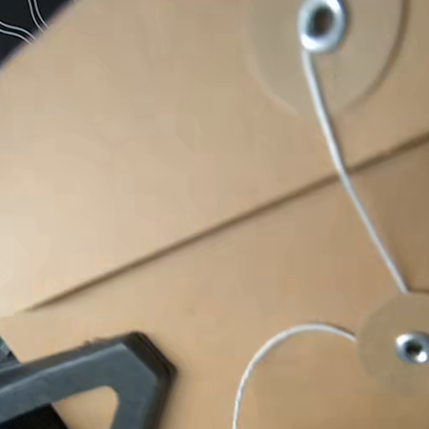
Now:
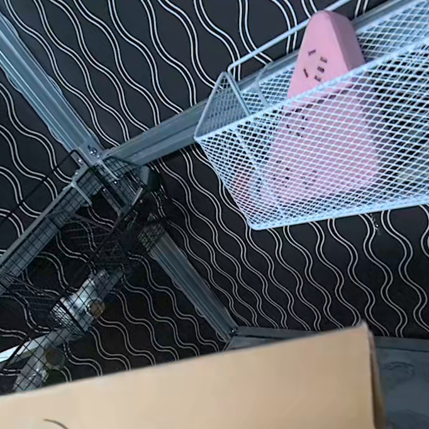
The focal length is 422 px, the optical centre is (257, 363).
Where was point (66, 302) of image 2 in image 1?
hidden
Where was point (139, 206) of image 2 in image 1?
hidden
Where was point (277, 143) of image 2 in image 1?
out of view
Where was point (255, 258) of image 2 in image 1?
hidden
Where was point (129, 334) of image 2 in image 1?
hidden
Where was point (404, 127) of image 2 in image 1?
out of view
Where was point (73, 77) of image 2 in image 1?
out of view
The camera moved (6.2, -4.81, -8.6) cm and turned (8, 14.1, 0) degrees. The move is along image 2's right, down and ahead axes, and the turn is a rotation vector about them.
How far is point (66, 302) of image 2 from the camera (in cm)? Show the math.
Same point in image 1: hidden, so can't triangulate
Estimated depth ≈ 63.7 cm
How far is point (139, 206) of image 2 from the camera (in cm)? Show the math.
Same point in image 1: hidden, so can't triangulate
Estimated depth ≈ 64.5 cm
